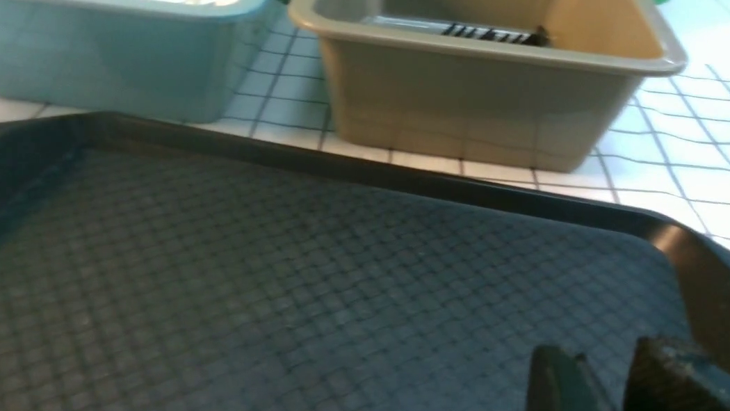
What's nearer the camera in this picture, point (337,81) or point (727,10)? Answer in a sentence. Point (337,81) is in front.
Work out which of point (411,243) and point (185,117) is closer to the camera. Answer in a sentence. Point (411,243) is nearer the lens.
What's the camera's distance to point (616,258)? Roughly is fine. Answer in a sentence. I'd estimate 357 mm.
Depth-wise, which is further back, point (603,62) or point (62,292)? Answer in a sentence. It's point (603,62).
